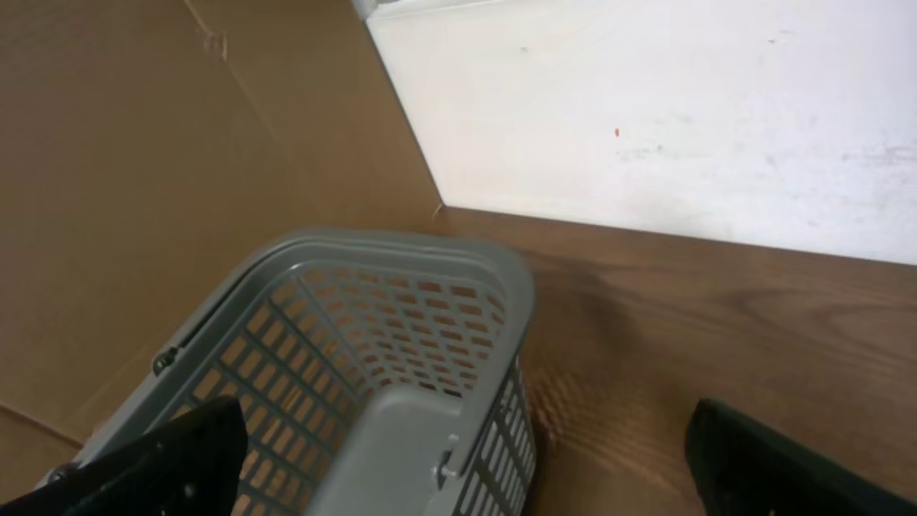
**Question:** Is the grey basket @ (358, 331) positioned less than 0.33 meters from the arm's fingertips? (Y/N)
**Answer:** N

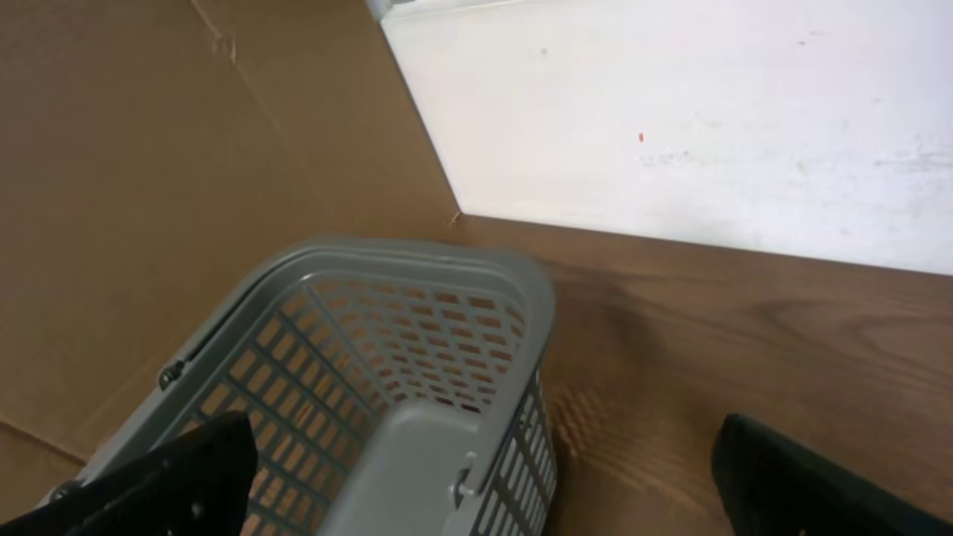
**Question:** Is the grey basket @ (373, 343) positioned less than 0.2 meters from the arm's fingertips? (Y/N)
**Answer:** N

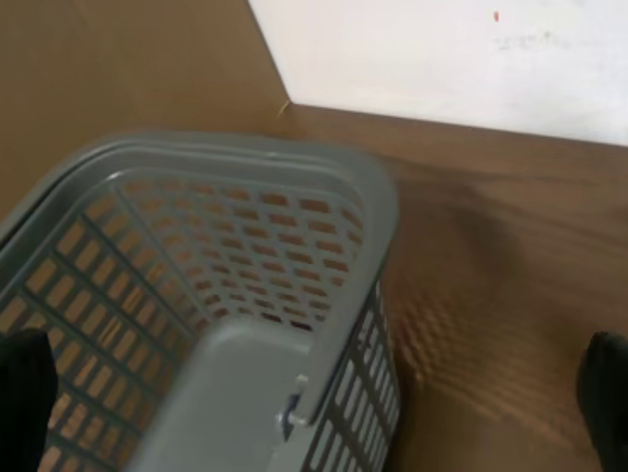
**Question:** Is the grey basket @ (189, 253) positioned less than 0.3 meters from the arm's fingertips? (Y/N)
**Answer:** N

